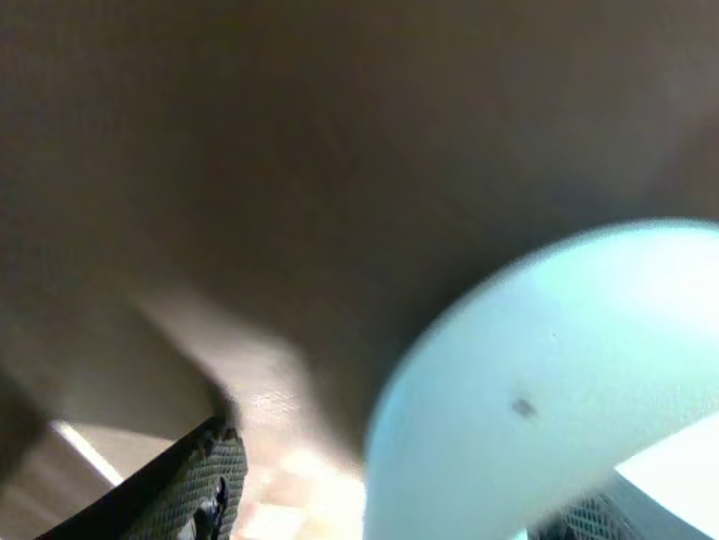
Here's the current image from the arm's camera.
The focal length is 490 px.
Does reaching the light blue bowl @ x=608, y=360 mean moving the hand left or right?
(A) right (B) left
(A) right
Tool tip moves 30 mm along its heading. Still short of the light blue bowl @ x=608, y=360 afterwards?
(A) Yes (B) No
(B) No
